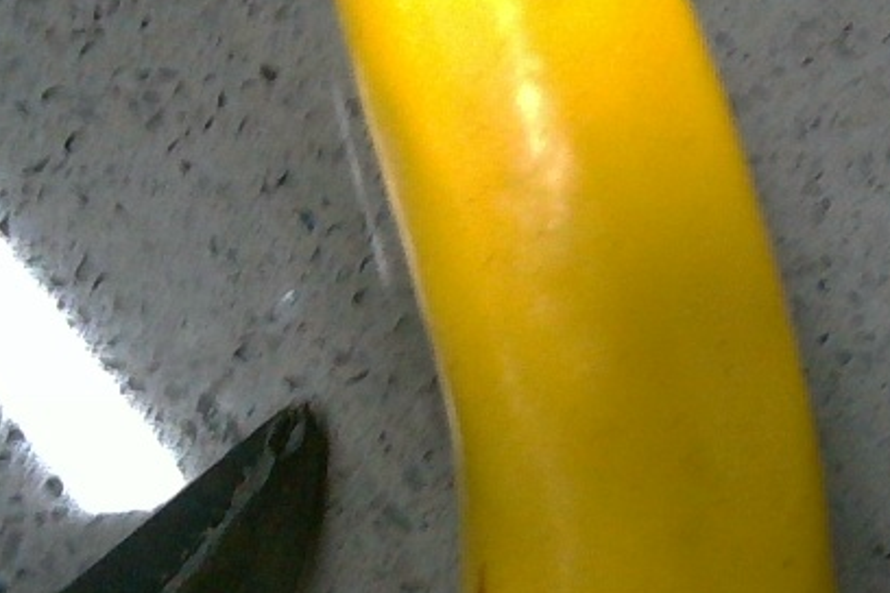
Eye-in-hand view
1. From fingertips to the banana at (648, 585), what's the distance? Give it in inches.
1.0
